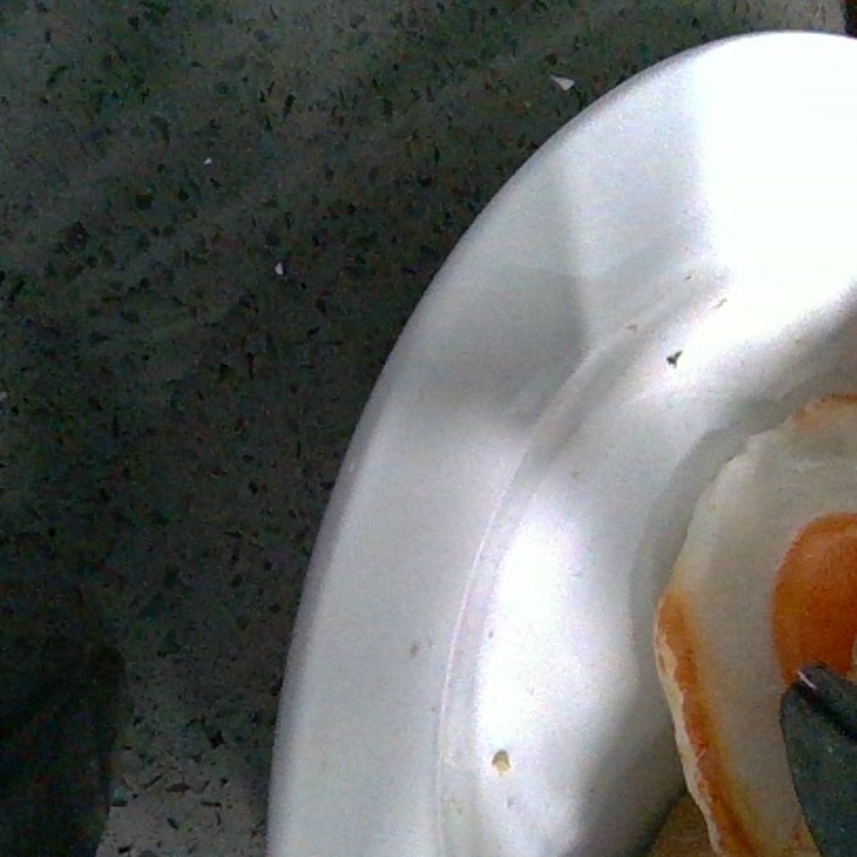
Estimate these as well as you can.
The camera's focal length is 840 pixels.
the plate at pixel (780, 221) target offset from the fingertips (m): right by 0.056, then up by 0.044, then forward by 0.057
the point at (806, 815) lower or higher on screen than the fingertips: lower
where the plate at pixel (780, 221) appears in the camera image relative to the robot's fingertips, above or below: above
